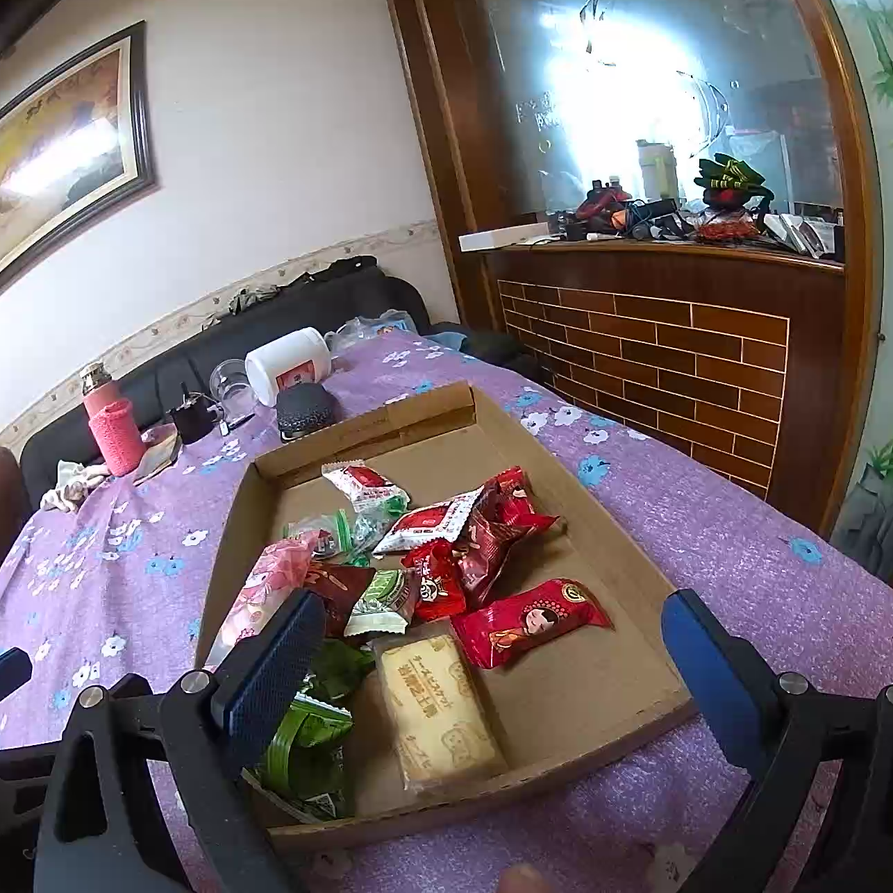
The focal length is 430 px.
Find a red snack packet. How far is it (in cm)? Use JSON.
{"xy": [512, 625], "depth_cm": 17.4}
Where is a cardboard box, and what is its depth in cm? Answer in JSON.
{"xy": [594, 694], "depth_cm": 15.5}
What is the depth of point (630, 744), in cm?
11.7
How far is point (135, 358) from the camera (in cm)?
124.5
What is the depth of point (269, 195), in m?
1.305
